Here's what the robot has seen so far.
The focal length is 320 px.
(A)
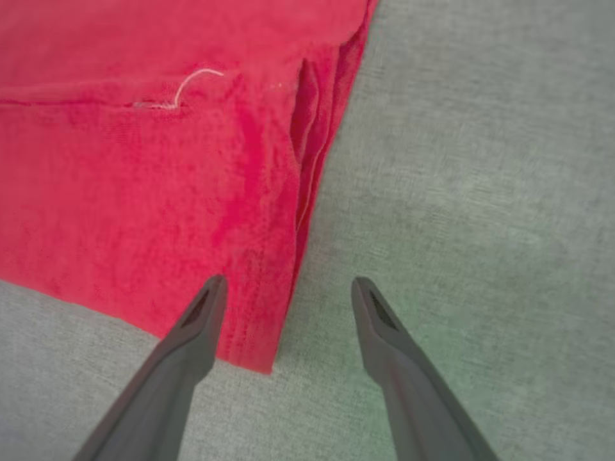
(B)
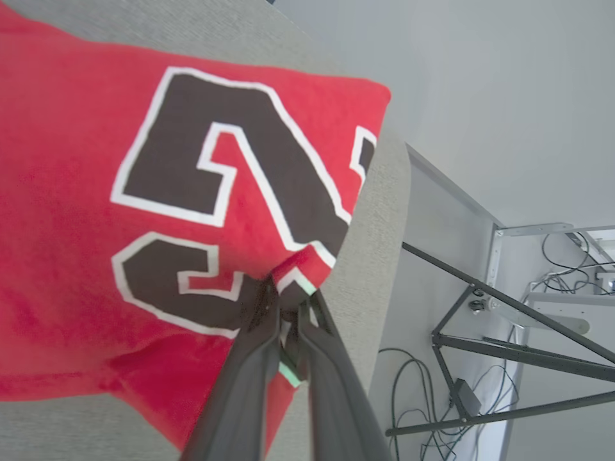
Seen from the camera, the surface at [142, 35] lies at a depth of 7.4in.
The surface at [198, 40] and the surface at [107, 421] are 9.7in apart.
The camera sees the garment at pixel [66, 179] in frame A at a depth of 5.4in.
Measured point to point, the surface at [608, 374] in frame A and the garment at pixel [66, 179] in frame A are 9.3in apart.
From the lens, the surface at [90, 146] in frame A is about 5.4in away.
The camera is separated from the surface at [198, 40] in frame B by 8.4in.
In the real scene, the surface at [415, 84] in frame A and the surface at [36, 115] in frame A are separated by 6.9in, point to point.
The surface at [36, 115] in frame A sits 5.5in from the camera.
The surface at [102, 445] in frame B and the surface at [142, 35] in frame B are 9.5in apart.
